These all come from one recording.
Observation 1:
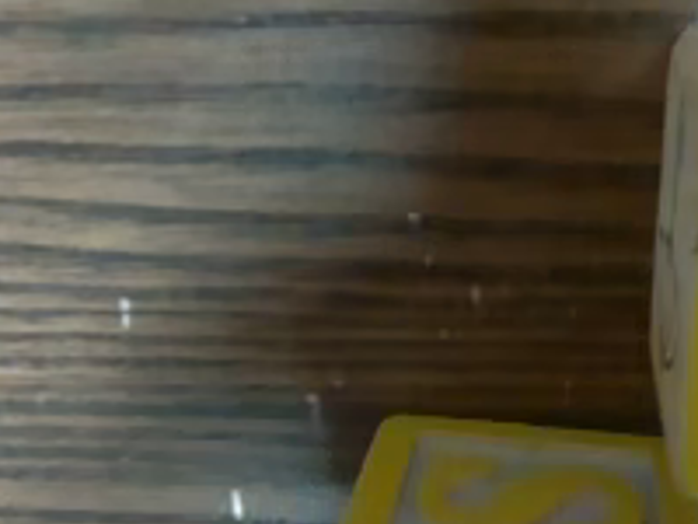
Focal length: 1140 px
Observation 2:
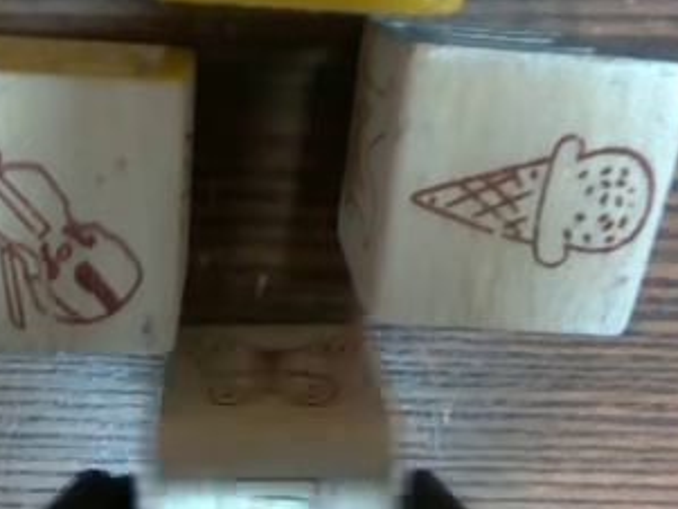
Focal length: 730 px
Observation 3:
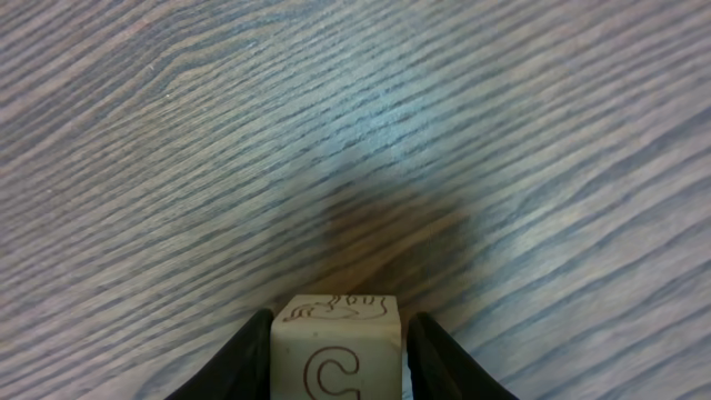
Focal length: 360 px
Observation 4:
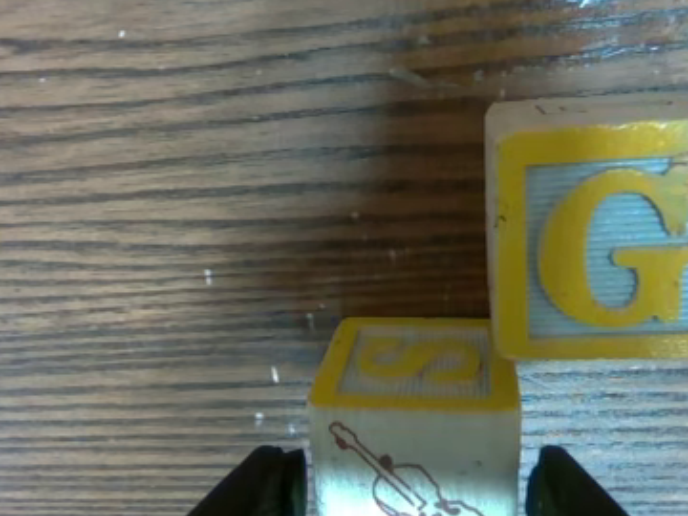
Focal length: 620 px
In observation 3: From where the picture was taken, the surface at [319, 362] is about 7.8cm away.
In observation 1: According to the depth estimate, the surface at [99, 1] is 10.7cm from the camera.
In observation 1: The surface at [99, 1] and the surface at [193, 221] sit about 2.1cm from each other.
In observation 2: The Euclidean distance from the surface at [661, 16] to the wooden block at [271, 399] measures 7.3cm.
